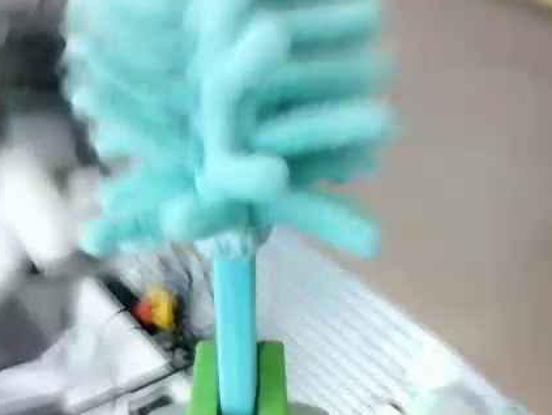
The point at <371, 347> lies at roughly 85.7 centimeters from the camera.
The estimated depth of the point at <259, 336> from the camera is 101.4 centimeters.
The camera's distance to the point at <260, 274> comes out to 99.5 centimeters.
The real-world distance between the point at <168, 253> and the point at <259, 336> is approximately 31.4 centimeters.
